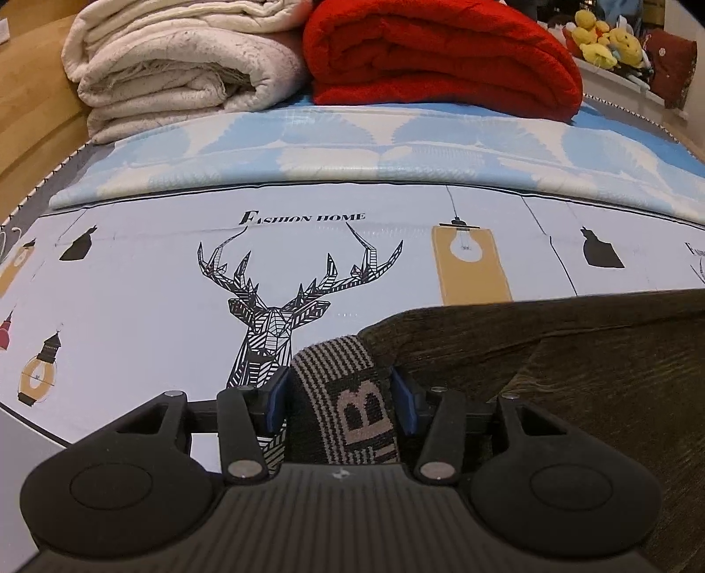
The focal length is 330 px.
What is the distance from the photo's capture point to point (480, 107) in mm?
516

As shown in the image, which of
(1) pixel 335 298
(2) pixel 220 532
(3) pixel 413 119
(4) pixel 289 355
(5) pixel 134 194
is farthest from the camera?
(3) pixel 413 119

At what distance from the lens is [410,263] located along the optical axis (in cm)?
26.4

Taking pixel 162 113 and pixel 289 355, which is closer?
pixel 289 355

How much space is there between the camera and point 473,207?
31.4cm

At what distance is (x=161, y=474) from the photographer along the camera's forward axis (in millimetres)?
52

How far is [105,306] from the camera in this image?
0.249 m

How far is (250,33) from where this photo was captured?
0.452 m

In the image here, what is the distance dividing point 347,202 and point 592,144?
0.520 metres

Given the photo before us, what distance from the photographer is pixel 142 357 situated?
0.214 m

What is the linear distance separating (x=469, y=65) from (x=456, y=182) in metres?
0.313

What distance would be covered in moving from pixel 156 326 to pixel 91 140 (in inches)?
28.53

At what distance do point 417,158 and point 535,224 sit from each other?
0.167 meters

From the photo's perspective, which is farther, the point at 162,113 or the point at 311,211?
the point at 162,113

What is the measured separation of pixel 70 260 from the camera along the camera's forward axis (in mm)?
299

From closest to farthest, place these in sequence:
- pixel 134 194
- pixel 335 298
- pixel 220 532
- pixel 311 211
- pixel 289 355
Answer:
1. pixel 220 532
2. pixel 289 355
3. pixel 335 298
4. pixel 311 211
5. pixel 134 194

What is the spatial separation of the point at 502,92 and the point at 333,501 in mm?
677

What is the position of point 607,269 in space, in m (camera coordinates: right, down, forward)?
(0.267, -0.024, 0.251)

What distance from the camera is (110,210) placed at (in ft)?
1.191

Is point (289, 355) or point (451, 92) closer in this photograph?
point (289, 355)

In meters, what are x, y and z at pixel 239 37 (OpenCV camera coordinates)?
(-0.181, -0.444, 0.418)

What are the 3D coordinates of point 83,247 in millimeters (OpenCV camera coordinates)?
(-327, -57, 313)

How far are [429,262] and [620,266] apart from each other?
0.730ft
